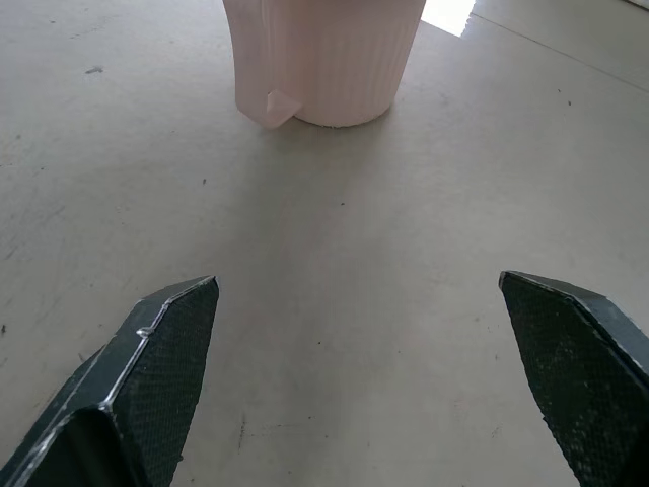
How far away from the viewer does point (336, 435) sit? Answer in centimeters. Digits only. 12.1
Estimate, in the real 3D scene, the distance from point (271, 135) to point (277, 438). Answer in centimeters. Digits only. 12.8
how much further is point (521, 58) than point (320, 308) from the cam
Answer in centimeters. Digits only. 9.3
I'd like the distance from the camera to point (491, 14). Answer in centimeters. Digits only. 26.3
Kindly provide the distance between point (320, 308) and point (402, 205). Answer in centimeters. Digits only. 5.9
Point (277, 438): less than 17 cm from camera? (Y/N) Y
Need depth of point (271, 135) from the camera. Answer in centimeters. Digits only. 18.6
